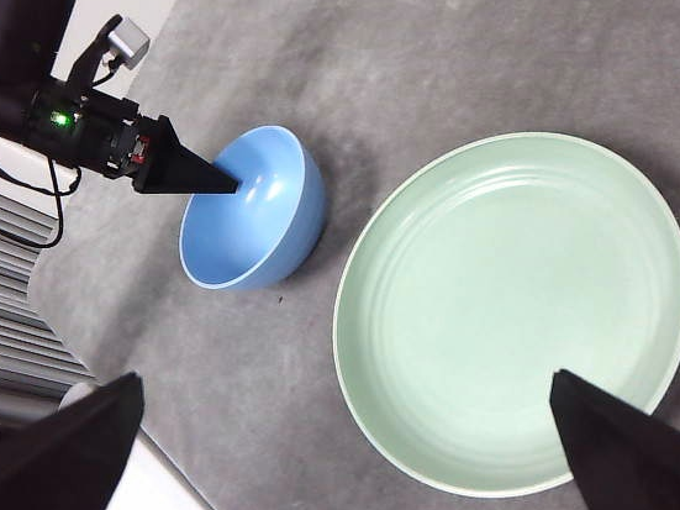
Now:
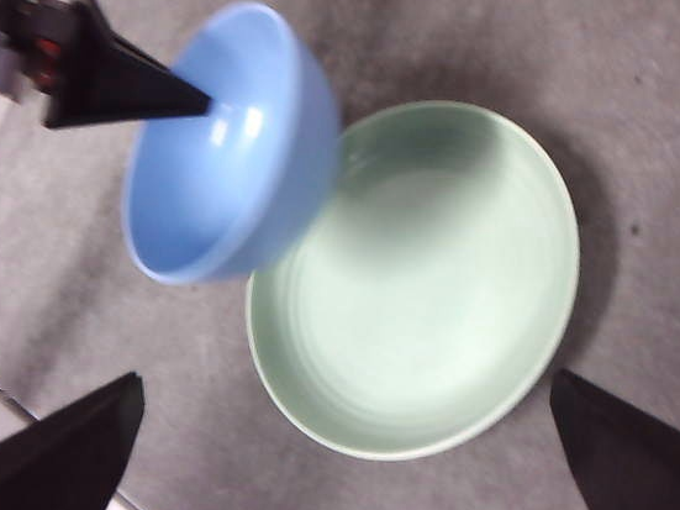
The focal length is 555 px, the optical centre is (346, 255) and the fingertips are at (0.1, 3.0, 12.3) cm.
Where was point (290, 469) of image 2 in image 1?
[366, 491]
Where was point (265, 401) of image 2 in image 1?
[344, 419]
